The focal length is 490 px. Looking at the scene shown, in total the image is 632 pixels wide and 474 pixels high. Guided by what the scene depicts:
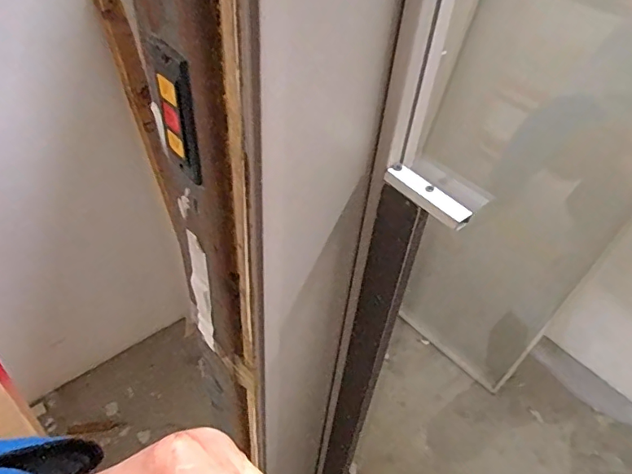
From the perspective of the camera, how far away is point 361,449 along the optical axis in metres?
1.514

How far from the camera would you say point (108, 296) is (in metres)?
1.711

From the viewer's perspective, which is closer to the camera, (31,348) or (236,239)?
(236,239)

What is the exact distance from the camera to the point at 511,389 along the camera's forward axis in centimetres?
169.7

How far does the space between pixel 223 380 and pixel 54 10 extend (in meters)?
0.858

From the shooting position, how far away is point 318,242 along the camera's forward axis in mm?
408

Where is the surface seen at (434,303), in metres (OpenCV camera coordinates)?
(0.424, 0.239, 1.771)

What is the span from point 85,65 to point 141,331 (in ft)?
3.142

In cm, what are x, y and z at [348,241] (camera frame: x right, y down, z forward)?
(2.8, 0.4, 44.0)

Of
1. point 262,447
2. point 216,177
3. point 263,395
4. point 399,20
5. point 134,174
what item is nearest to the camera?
point 399,20

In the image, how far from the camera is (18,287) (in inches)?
59.63

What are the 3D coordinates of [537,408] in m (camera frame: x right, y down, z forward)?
(0.733, 0.568, 1.648)

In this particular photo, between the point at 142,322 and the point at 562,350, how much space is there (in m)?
1.479

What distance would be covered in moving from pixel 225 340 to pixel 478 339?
1.358 m

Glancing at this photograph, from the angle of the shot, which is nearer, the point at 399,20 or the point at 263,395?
the point at 399,20

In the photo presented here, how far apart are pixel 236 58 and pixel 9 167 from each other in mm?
1406

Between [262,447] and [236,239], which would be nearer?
[236,239]

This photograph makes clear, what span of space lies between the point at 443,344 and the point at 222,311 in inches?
54.72

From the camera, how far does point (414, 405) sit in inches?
63.10

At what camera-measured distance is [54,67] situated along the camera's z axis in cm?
117.3

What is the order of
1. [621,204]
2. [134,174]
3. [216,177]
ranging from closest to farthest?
[216,177]
[621,204]
[134,174]

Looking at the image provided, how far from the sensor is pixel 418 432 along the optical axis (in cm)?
155.6

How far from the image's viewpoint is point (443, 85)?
4.417ft
